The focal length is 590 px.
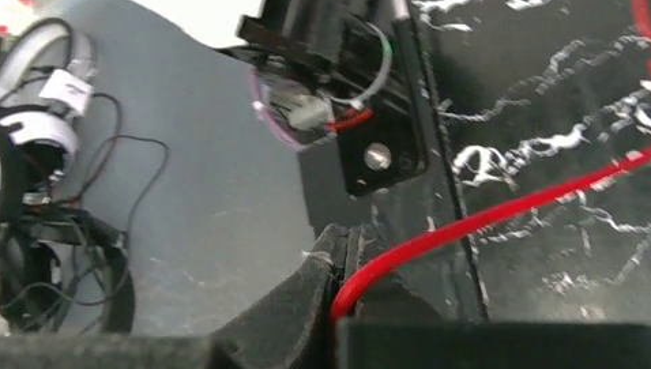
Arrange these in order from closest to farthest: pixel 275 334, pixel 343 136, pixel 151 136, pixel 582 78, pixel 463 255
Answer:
pixel 275 334
pixel 582 78
pixel 463 255
pixel 343 136
pixel 151 136

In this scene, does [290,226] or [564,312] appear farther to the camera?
[290,226]

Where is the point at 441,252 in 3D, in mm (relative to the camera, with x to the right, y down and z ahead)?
(82, 48, 410)

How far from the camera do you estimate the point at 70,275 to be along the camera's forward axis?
653 mm

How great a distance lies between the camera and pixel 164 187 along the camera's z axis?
0.597 m

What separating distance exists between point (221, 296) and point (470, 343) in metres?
0.512

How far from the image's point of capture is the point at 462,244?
15.82 inches

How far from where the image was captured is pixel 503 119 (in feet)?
1.293

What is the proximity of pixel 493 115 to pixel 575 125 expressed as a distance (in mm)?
57

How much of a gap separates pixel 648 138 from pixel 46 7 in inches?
29.48

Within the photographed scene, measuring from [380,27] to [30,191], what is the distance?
1.377ft

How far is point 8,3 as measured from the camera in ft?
2.612

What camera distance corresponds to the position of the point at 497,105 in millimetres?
398

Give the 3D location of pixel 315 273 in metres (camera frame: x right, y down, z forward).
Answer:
(-0.002, 0.016, 0.107)

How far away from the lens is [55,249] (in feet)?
2.215

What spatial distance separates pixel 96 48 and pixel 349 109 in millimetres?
392

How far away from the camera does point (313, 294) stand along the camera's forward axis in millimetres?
96

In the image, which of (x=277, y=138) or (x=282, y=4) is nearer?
(x=282, y=4)

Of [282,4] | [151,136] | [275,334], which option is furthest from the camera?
[151,136]

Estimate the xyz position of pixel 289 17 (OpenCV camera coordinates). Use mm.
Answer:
(-20, -97, 342)

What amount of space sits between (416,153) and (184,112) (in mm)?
271

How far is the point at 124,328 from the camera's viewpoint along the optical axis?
589 millimetres

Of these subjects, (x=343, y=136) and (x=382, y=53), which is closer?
(x=382, y=53)
